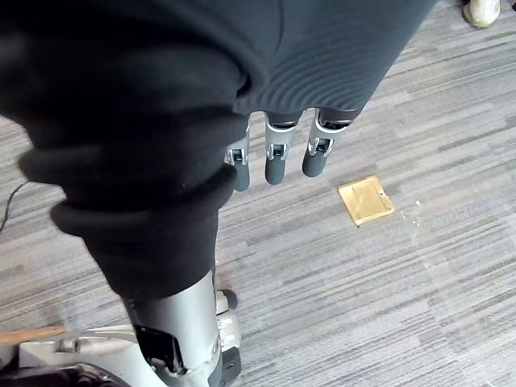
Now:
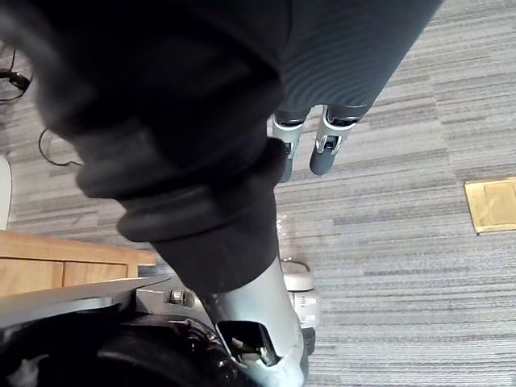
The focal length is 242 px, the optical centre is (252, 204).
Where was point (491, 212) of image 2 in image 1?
[362, 207]
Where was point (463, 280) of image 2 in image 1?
[359, 267]
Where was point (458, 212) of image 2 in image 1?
[339, 212]
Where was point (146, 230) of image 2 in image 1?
on the gripper
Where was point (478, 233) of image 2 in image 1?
[358, 226]
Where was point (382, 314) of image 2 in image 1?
[305, 317]
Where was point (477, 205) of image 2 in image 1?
[351, 204]
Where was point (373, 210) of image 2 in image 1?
[276, 225]
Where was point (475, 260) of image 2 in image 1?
[362, 248]
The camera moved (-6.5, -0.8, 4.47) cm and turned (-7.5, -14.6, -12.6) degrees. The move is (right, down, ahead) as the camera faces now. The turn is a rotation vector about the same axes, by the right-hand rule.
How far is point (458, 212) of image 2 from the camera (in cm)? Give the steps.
Match in image 1: (339, 212)
Lens distortion: small
With the camera's turn undone = (339, 212) rotated by (7.5, 14.6, 12.6) degrees = (416, 208)
Parallax in x = 416 − 458 = -42 px
Pixels from centre = 416 − 252 = 164 px
Depth = (focal length × move right − pixels from centre × move ahead) ÷ parallax = (242 × (-6.5) − 164 × 4.47) ÷ (-42) = (-1573 − 733.08) ÷ (-42) = -2306.08 ÷ (-42) = 54.9 cm
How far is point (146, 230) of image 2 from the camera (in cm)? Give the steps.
Match in image 1: it moves with the camera, so can't triangulate
Depth ≈ 7.3 cm
